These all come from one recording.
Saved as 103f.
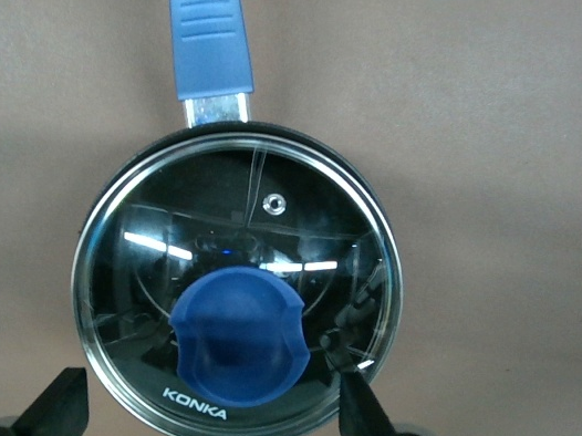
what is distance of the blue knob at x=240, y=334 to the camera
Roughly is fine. 18 cm
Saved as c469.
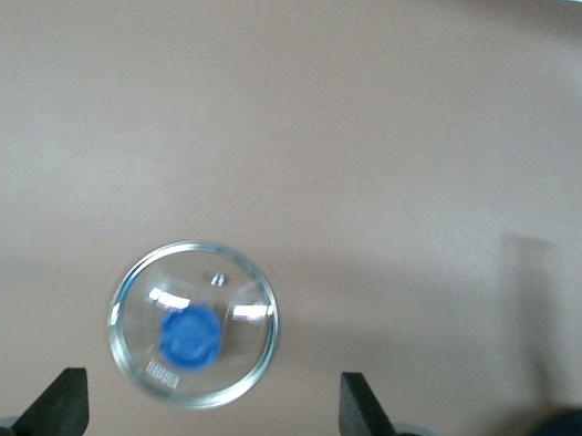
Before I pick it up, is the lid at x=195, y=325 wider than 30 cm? no
